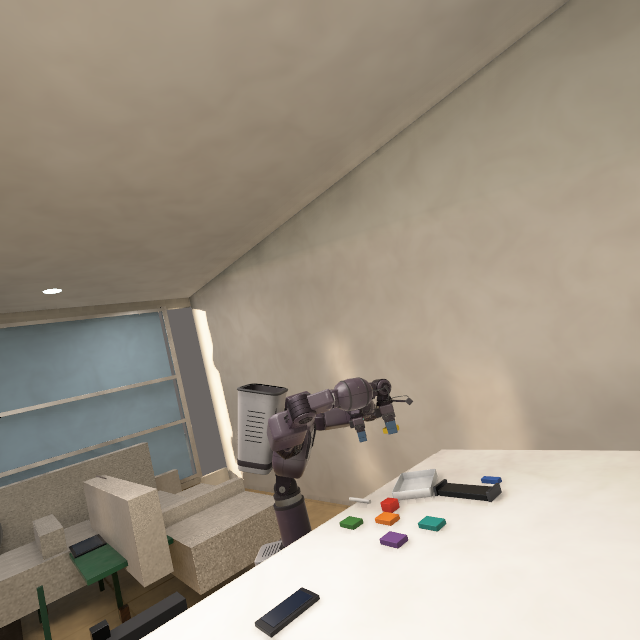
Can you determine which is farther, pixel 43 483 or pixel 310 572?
pixel 43 483

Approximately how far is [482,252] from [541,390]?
955 millimetres

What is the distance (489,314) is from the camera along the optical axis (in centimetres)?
260.5

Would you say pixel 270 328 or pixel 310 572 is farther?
pixel 270 328

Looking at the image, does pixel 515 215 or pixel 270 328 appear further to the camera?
pixel 270 328

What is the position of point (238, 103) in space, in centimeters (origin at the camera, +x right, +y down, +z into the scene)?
(-46.4, -123.3, 220.6)

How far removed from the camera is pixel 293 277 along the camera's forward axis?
413.9 centimetres

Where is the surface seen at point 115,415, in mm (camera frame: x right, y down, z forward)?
(-2753, 1286, 5214)

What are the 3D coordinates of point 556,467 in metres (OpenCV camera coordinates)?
(0.906, 0.565, 1.484)

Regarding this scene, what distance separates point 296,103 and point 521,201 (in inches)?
58.76

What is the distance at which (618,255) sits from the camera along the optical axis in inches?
80.76

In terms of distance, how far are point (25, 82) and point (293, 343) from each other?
3.048m

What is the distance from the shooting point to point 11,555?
3373 mm

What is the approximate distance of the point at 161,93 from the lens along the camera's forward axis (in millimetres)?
1993

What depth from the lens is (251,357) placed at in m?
4.989

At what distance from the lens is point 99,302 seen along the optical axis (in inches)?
206.98

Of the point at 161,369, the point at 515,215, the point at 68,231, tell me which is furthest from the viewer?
the point at 161,369

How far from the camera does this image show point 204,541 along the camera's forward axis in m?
2.616

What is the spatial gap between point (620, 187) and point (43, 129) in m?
3.024

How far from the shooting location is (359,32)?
1933 mm

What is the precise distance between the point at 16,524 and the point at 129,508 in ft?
7.471

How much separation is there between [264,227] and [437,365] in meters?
2.319

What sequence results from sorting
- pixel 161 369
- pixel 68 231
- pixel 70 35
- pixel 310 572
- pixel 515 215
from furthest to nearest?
pixel 161 369 > pixel 68 231 > pixel 515 215 > pixel 70 35 > pixel 310 572
